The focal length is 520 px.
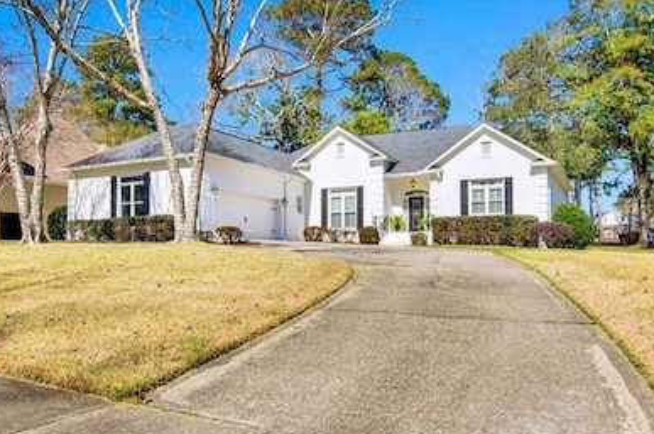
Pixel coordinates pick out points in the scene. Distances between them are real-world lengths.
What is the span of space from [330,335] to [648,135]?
2695cm

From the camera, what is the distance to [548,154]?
102ft

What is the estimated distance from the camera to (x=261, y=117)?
124ft

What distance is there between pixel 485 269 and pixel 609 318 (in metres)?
4.56

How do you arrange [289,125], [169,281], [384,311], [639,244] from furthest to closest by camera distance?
[289,125] → [639,244] → [169,281] → [384,311]

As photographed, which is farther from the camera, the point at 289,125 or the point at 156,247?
the point at 289,125

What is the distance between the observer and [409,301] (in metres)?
7.59

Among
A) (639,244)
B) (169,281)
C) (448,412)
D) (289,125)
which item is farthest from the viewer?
(289,125)

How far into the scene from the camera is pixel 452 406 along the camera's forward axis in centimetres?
393

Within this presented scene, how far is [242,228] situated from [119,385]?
17800 mm

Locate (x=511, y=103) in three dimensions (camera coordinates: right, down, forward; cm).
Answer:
(1283, -779, 3676)

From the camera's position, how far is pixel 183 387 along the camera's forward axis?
452 centimetres

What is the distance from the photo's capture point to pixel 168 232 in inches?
782

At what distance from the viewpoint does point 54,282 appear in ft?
30.0

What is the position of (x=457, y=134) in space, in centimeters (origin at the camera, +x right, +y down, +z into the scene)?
(626, -393, 2534)

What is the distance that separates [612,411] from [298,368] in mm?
2650

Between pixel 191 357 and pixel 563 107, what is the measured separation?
32.4 m

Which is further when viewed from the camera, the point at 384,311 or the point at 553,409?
the point at 384,311

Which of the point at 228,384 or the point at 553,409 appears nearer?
the point at 553,409

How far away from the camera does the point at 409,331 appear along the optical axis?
5.99 metres

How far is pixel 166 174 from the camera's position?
2103 centimetres

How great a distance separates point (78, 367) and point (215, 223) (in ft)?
51.7

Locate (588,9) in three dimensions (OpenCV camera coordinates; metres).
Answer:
(14.75, -11.62, 30.05)
